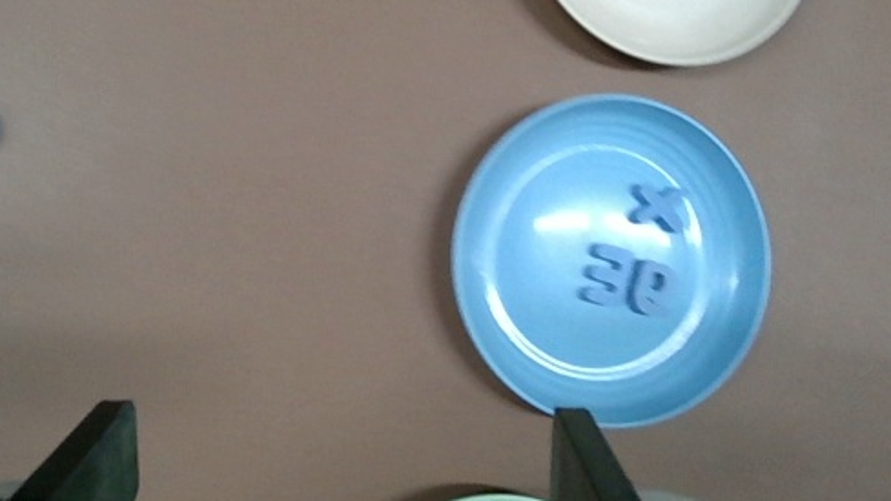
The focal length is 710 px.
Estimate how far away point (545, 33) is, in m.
0.445
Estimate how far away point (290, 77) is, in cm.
42.0
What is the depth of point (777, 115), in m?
0.464
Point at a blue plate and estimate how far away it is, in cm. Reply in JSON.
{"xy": [613, 265], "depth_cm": 43.8}
